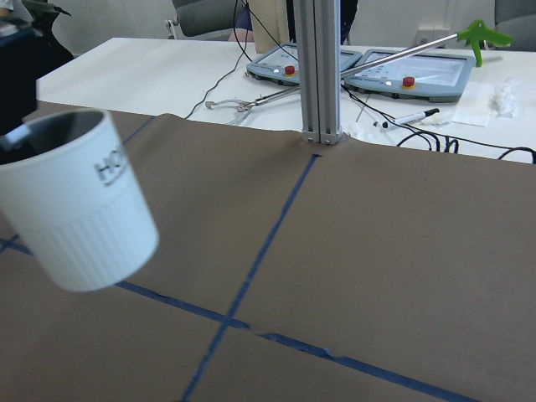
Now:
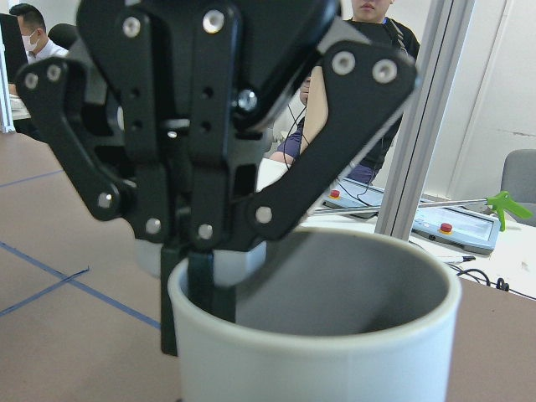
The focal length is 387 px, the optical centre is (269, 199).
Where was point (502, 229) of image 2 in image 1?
[478, 65]
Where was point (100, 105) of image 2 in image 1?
out of view
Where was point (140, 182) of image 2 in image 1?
out of view
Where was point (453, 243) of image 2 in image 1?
[417, 97]
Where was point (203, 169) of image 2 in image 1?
out of view
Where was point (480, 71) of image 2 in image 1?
out of view
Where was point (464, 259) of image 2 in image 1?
[426, 114]
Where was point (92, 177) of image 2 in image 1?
out of view
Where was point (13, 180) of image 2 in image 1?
out of view
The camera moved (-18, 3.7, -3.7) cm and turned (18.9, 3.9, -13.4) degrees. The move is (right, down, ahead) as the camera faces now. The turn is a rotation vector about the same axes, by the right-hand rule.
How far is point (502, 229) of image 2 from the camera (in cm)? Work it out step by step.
Match in image 1: (478, 65)
Lens distortion: small
Corrected for the turn = (478, 65) rotated by (-18.9, -3.9, 13.4) degrees = (448, 243)
Parallax in x = 448 - 502 = -54 px
Pixels from centre = 448 - 269 = 179 px
Depth = (focal length * move right - pixels from centre * move ahead) / parallax = (387 * (-18) - 179 * (-3.7)) / (-54) = (-6966 - (-662.3)) / (-54) = -6303.7 / (-54) = 116.7 cm
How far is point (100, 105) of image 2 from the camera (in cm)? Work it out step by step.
Match in image 1: out of view, so can't triangulate
Estimated depth ≈ 14.2 cm
